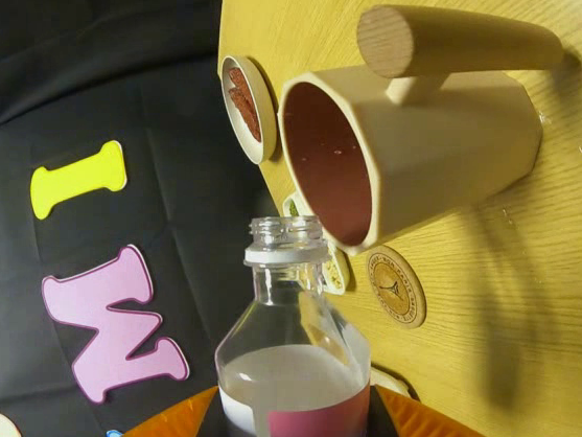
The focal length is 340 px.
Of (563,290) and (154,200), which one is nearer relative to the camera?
(563,290)

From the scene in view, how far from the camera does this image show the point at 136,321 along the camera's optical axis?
65.1 cm

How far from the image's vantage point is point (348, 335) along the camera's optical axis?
0.116 m

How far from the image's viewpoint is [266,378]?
0.332 ft

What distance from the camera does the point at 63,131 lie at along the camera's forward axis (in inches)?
30.79

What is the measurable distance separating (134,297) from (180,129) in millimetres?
481

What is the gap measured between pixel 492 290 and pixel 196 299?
0.612 m

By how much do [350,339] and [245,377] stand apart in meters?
0.041

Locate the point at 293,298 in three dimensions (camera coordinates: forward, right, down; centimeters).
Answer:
(11.6, 0.1, 3.2)

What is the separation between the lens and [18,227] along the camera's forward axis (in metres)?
0.683

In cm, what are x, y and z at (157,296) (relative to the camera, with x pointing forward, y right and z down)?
(67.5, -28.8, 18.4)

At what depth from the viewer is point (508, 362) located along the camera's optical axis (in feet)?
0.603

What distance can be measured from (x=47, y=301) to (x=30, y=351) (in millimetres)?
159

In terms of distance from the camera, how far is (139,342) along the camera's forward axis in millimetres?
636

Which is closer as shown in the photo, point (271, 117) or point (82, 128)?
point (271, 117)

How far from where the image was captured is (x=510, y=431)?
18.2cm

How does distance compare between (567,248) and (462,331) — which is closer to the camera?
(567,248)

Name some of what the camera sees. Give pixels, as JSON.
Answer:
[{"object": "small round brown disc", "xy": [395, 285]}, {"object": "cream cup", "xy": [431, 150]}, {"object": "clear plastic bottle", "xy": [297, 385]}]
